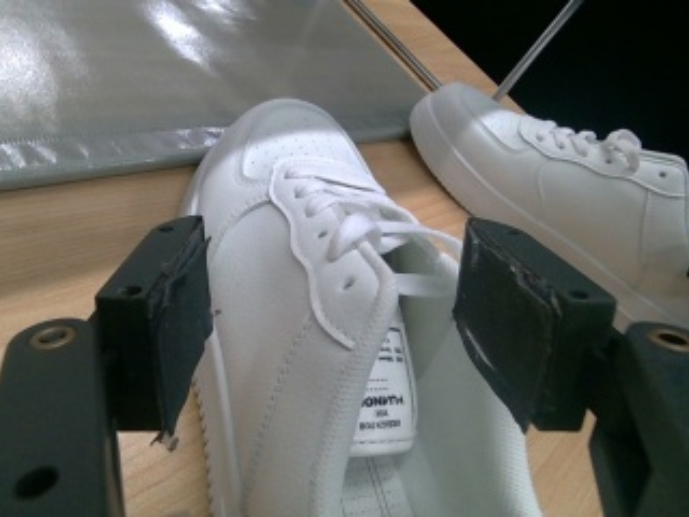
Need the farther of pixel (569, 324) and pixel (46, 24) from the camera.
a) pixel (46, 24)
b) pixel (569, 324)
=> a) pixel (46, 24)
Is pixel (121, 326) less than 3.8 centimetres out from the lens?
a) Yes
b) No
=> b) No
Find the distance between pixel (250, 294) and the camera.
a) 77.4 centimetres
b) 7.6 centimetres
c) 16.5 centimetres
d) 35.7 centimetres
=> c) 16.5 centimetres
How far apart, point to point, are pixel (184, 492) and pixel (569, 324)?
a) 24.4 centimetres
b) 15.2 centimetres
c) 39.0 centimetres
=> b) 15.2 centimetres
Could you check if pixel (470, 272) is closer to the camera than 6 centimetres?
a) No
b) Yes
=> a) No
